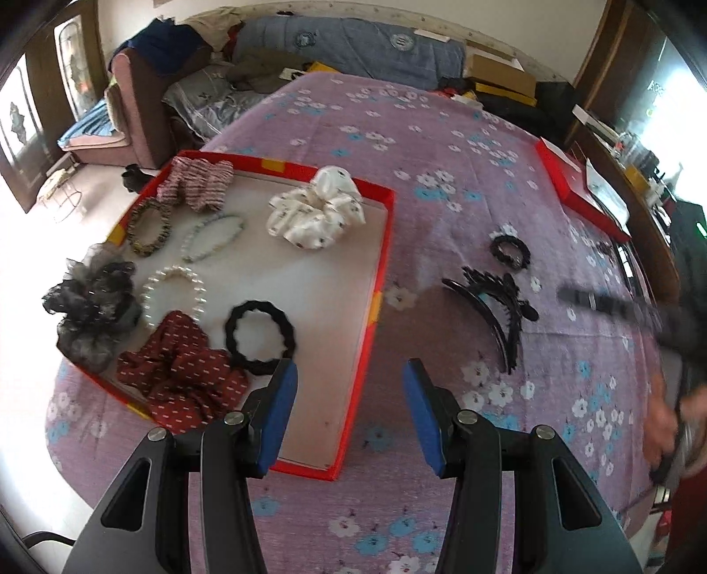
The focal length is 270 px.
Input: quick q: the spot at pixel (270, 112) under 16 cm from the cam? Reply YES or NO.
Output: NO
Input: What's the distance from my viewpoint to the spot at pixel (349, 223)? Round it. Reply in plain English.
Output: Seen from the camera, the spot at pixel (349, 223) lies at a depth of 23 cm.
Input: the depth at the spot at pixel (423, 243)? Round it. Reply in plain English.
Output: The distance between the lens and the spot at pixel (423, 243) is 27 cm.
Input: Distance of the spot at pixel (469, 205) from the lens? Round it. Reply in plain English.
Output: The spot at pixel (469, 205) has a depth from the camera of 32 cm.
